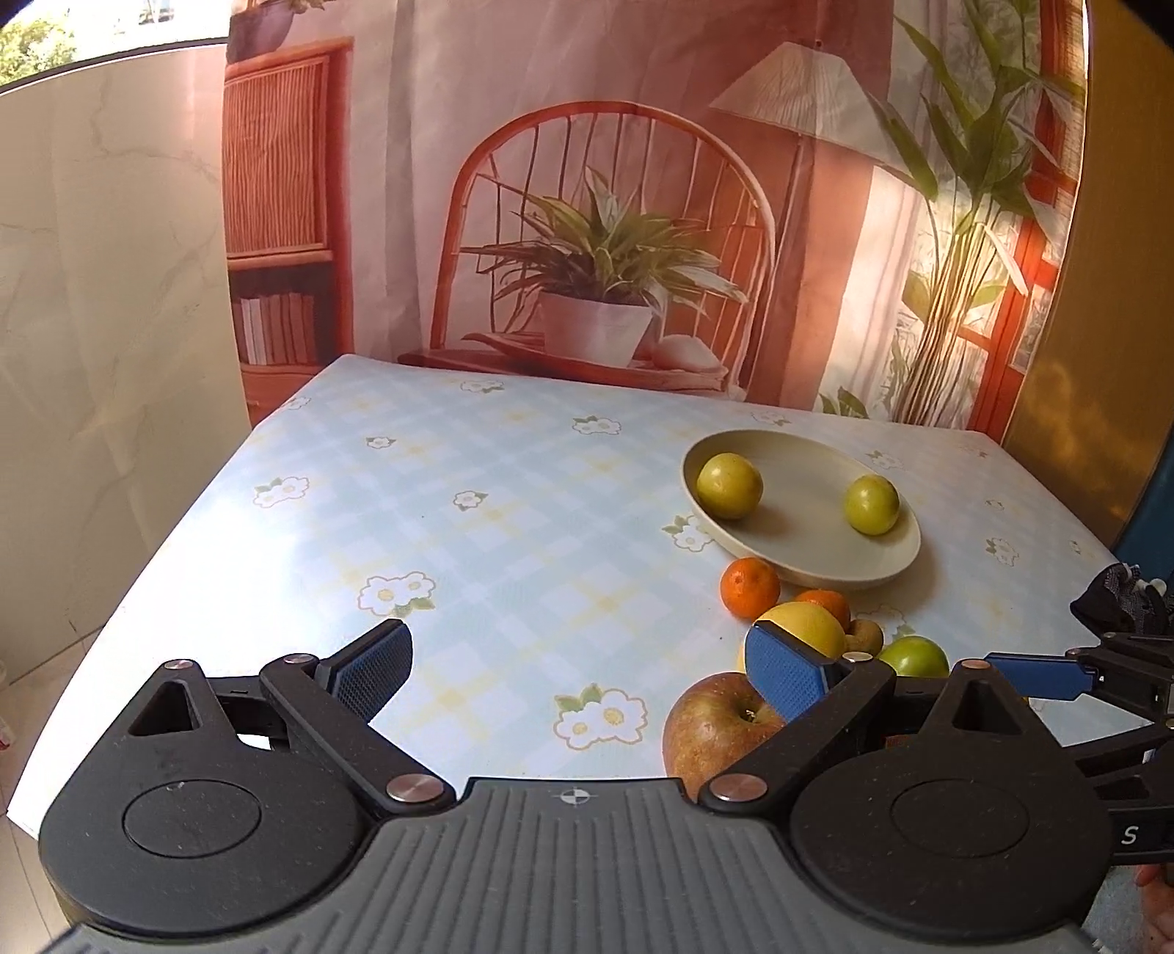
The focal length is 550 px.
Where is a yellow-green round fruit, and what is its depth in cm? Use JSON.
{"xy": [727, 481], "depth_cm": 36.8}
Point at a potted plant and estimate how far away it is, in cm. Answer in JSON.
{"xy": [609, 266], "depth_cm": 62.0}
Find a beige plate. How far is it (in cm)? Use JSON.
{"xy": [797, 528], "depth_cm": 39.0}
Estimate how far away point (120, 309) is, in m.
0.610
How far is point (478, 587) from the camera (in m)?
0.317
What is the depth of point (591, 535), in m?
0.368
